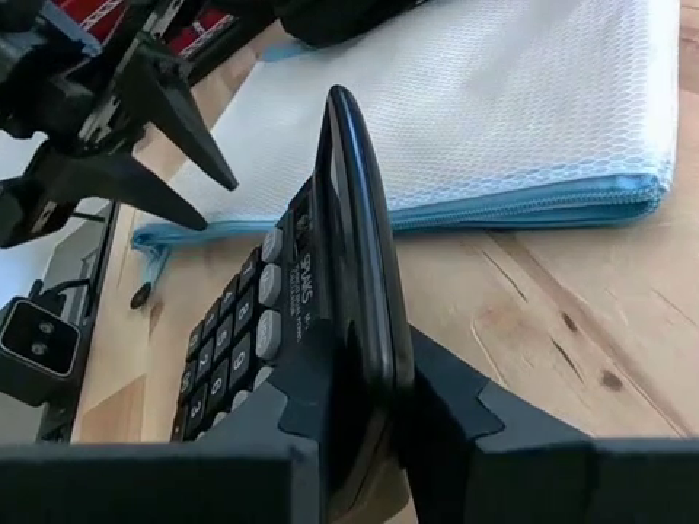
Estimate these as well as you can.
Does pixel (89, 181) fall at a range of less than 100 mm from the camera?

no

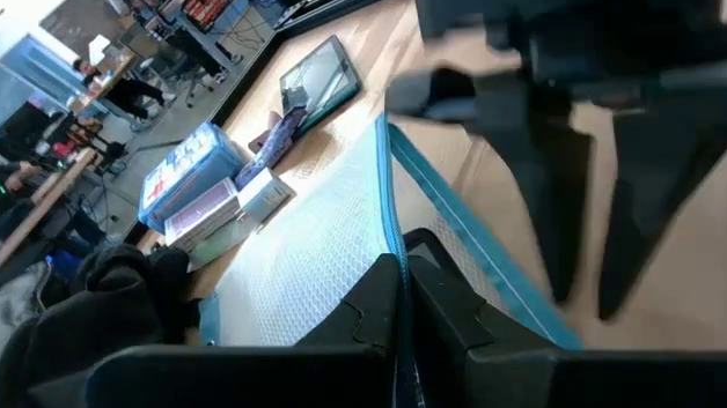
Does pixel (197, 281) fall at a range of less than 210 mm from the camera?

no

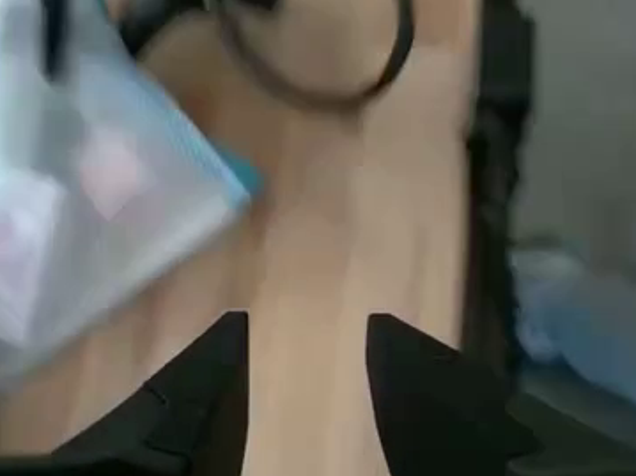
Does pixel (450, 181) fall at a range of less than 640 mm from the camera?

yes

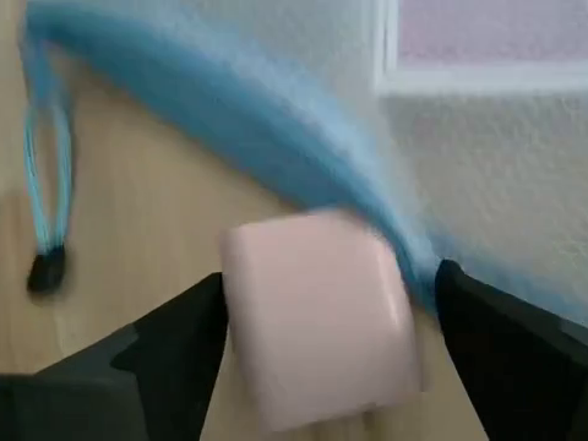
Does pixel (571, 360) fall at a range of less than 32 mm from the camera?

no

